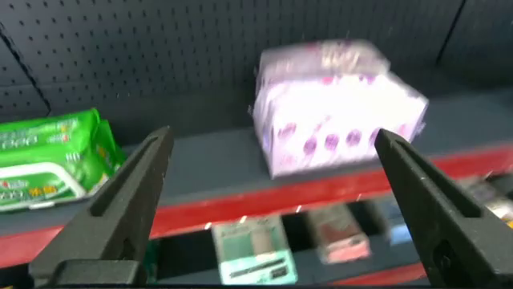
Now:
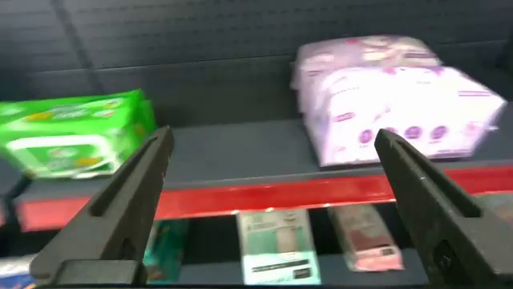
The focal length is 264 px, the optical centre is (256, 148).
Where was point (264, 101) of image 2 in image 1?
[229, 109]
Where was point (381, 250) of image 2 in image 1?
[350, 241]
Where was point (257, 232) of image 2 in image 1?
[232, 238]
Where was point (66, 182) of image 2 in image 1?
[22, 214]
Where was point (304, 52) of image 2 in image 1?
[265, 59]
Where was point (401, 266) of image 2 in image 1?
[368, 254]
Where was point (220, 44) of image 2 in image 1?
[180, 53]
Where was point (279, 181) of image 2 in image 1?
[250, 190]
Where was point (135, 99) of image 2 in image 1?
[92, 119]
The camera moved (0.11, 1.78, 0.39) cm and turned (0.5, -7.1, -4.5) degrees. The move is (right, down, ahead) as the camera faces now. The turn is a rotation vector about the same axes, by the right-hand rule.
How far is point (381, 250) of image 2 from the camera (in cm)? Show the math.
Match in image 1: (350, 241)
Lens distortion: small
Corrected for the turn = (350, 241) rotated by (-0.5, 7.1, 4.5) degrees = (381, 257)
Shift in y = 257 − 250 = 7 px, too small to triangulate
Estimated depth ≈ 64.4 cm
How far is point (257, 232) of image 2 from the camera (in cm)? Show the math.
Match in image 1: (232, 238)
Lens distortion: small
Corrected for the turn = (232, 238) rotated by (-0.5, 7.1, 4.5) degrees = (258, 239)
Shift in y = 239 − 232 = 7 px, too small to triangulate
Estimated depth ≈ 62.9 cm
